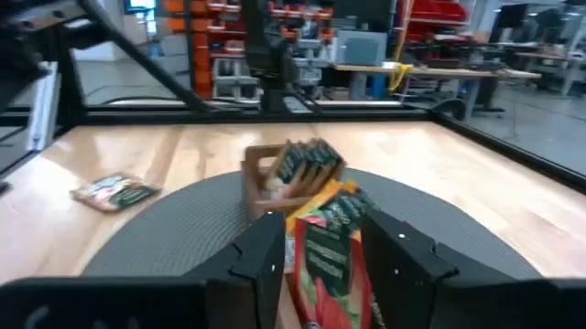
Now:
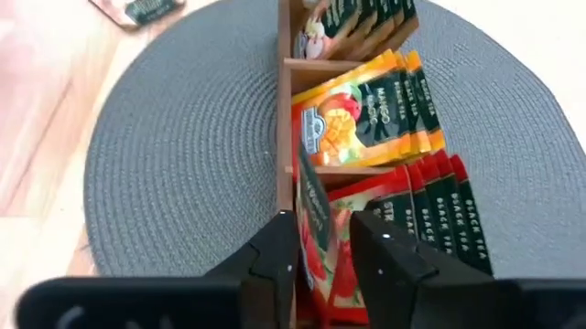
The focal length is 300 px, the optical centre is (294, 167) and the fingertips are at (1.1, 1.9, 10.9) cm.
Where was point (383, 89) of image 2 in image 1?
[337, 204]
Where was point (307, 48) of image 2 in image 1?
[271, 196]
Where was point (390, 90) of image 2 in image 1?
[343, 203]
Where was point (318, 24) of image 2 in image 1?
[275, 179]
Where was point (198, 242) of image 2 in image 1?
out of view
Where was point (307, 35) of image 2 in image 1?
[268, 190]
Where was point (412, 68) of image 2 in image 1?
[352, 190]
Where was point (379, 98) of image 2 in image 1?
[336, 210]
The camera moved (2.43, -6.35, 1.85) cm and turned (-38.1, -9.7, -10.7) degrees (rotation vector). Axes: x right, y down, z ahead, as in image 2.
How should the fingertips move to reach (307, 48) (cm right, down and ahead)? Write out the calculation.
Same point in image 1: (271, 196)
Lens distortion: small
With the camera's turn undone = (271, 196) rotated by (38.1, 9.7, 10.7) degrees = (340, -25)
Disparity in y = -25 - 48 = -73 px
Pixels from centre = -25 - 167 = -192 px
Depth = (focal length · move down - pixels from centre · move ahead) / disparity = (300 · (-6.35) - (-192) · 1.85) / (-73) = (-1905 - (-355.2)) / (-73) = -1549.8 / (-73) = 21.2 cm
Right of the camera = (x - centre x) · depth / focal length = (307 - 294) · 21.2 / 300 = 0.9 cm
Down from the camera = (y - centre y) · depth / focal length = (48 - 167) · 21.2 / 300 = -8.4 cm
Offset = (right, down, depth) - fingertips = (0.9, -8.4, 21.2) - (1.1, 1.9, 10.9) = (-0.2, -10.3, 10.3) cm
Between the fingers? no
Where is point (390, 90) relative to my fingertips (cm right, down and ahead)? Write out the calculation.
Same point in image 1: (343, 203)
Lens distortion: small
With the camera's turn undone = (343, 203) rotated by (38.1, 9.7, 10.7) degrees = (423, -1)
Disparity in y = -1 - 90 = -91 px
Pixels from centre = -1 - 167 = -168 px
Depth = (focal length · move down - pixels from centre · move ahead) / disparity = (300 · (-6.35) - (-168) · 1.85) / (-91) = (-1905 - (-310.8)) / (-91) = -1594.2 / (-91) = 17.5 cm
Right of the camera = (x - centre x) · depth / focal length = (390 - 294) · 17.5 / 300 = 5.6 cm
Down from the camera = (y - centre y) · depth / focal length = (90 - 167) · 17.5 / 300 = -4.5 cm
Offset = (right, down, depth) - fingertips = (5.6, -4.5, 17.5) - (1.1, 1.9, 10.9) = (4.5, -6.4, 6.6) cm
Between the fingers? no
